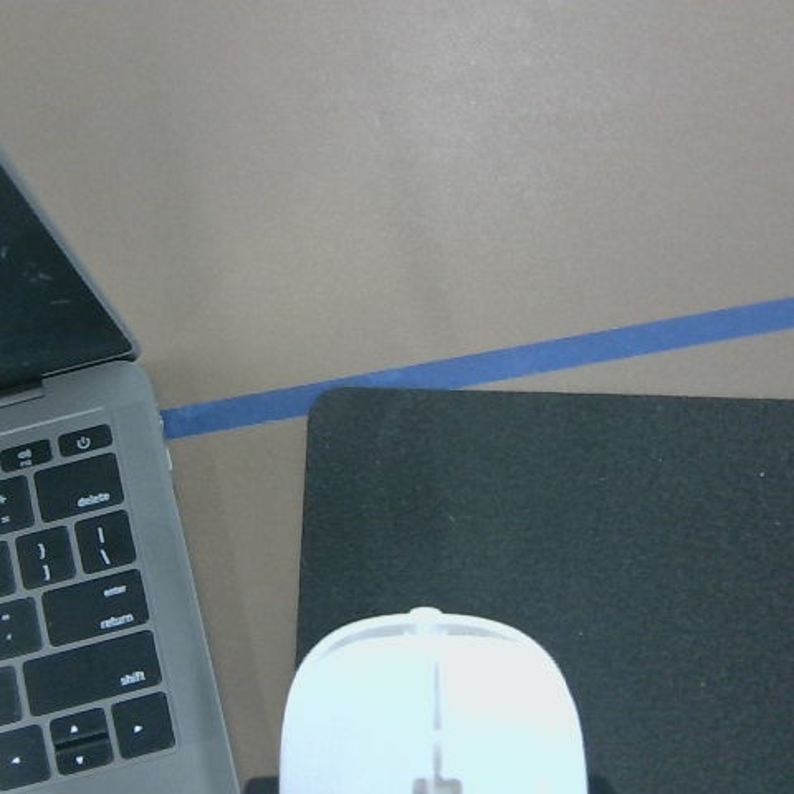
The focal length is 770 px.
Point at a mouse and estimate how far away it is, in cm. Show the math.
Position in the image: (420, 702)
Edges: (286, 700), (573, 700)
Size in the image = 573 − 286 = 287 px
True size ≈ 5.4 cm
Depth = focal length × true size / size in the image = 770 × 5.4 / 287 = 14.5 cm
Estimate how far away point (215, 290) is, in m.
0.256
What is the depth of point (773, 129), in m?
0.257
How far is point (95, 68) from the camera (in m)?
0.266
